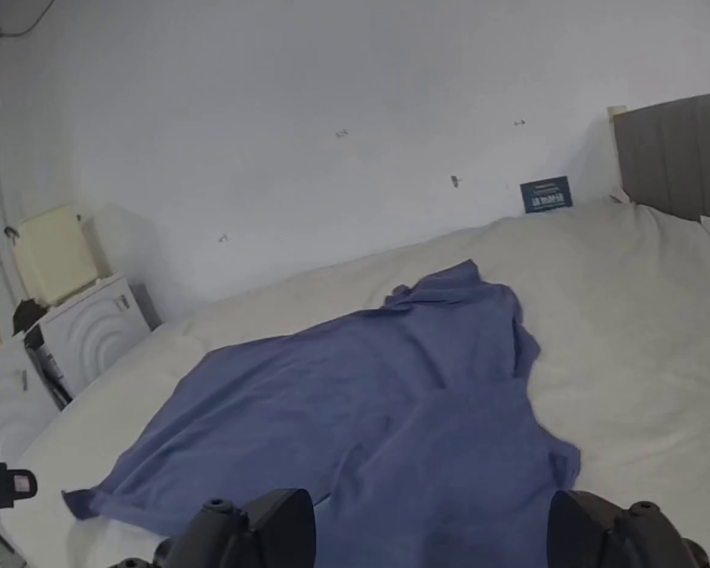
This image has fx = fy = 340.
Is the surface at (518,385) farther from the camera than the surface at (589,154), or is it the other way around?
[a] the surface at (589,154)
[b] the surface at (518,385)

a

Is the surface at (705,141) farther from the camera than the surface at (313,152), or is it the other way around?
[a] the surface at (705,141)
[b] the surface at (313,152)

b

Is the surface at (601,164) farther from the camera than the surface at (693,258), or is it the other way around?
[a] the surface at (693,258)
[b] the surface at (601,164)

b

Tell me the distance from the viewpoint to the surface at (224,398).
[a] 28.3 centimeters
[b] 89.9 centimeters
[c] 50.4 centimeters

c

